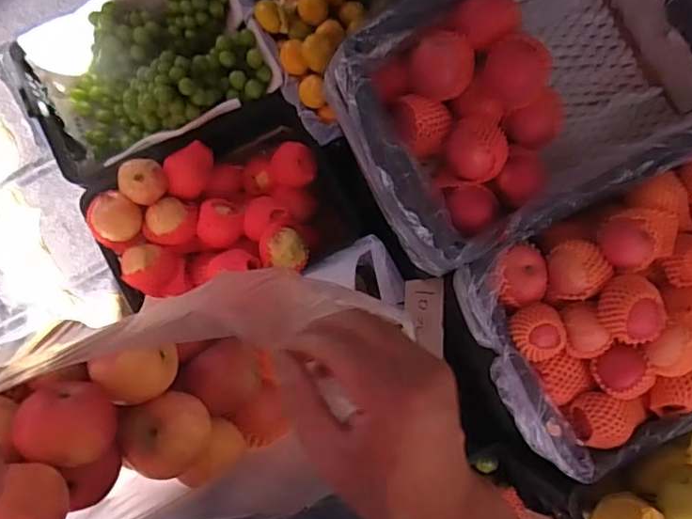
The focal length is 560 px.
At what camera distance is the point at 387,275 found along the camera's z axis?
1159mm

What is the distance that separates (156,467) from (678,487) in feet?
2.163

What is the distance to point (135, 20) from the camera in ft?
3.906

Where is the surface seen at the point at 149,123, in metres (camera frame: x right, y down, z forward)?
(-0.413, -0.279, 1.202)

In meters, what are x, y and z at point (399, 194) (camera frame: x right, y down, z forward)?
(0.075, -0.088, 0.794)

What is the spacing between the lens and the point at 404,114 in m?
0.824

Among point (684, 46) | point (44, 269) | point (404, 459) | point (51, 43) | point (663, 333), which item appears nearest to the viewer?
point (404, 459)

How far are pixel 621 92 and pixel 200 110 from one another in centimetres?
76.1

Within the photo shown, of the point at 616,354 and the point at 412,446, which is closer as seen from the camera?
the point at 412,446

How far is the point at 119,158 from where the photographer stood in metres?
1.173

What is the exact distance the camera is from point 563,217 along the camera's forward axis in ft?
2.647

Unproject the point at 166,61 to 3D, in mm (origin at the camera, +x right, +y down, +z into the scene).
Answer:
(-345, -375, 1113)

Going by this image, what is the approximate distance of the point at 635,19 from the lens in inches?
36.18

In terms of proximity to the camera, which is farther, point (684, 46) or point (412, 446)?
point (684, 46)

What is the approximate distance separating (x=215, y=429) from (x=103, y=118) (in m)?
1.007

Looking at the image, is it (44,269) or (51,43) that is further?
(44,269)

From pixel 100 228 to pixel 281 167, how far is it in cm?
37.9

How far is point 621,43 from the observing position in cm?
96.3

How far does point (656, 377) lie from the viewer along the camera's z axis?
2.592 ft

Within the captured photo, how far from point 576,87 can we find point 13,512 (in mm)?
928

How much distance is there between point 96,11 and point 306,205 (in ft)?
1.854

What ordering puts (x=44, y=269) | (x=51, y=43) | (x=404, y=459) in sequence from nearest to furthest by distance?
(x=404, y=459)
(x=51, y=43)
(x=44, y=269)

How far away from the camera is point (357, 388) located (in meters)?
0.260
